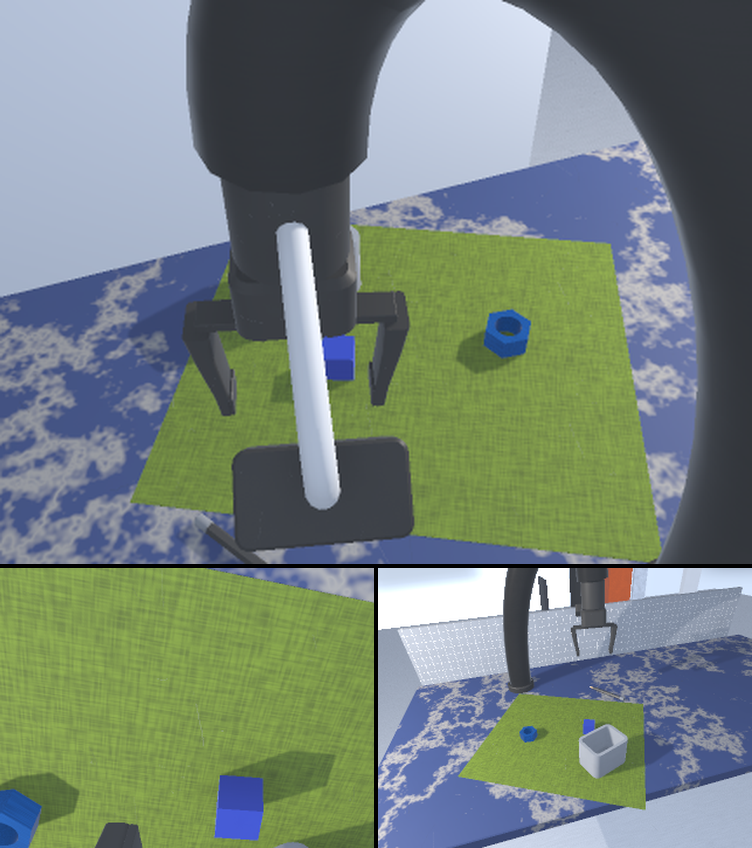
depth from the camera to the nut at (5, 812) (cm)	34
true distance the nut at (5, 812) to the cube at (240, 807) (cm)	15
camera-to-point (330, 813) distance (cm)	34
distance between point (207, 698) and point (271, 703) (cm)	4
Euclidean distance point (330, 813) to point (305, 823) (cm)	2
